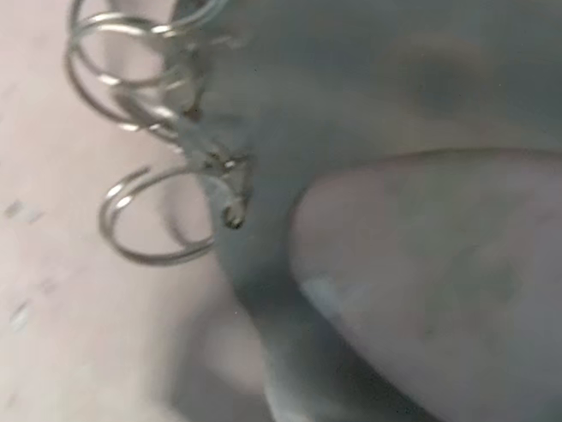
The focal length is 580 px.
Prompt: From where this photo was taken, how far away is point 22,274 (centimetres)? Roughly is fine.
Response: 13 centimeters

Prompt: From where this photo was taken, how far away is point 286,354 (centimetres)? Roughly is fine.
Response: 11 centimeters

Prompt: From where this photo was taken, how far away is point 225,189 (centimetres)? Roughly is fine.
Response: 11 centimeters

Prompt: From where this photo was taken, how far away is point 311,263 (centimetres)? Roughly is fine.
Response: 11 centimeters

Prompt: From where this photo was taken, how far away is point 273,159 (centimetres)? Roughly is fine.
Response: 11 centimeters

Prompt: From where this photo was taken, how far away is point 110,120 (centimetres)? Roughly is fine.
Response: 12 centimeters

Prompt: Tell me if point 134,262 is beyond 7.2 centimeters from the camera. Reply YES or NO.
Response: YES

